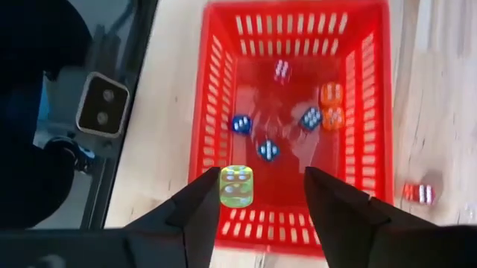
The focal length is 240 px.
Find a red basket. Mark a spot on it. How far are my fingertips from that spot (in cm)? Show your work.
Where the fingertips would meet: at (267, 174), depth ~ 10.9 cm
Red basket: at (373, 112), depth ~ 14.6 cm
Forward = object depth - fingertip depth = 14.6 - 10.9 = 3.7 cm
Right of the fingertips ~ 6.8 cm
Down from the fingertips ~ -3.2 cm
Straight-line distance = sqrt(forward**2 + right**2 + down**2) = sqrt(3.7**2 + 6.8**2 + (-3.2)**2) = 8.4 cm
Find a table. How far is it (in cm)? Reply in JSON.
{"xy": [440, 74], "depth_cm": 18.7}
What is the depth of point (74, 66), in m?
0.174
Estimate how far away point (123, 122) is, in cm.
20.8
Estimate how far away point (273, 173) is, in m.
0.191
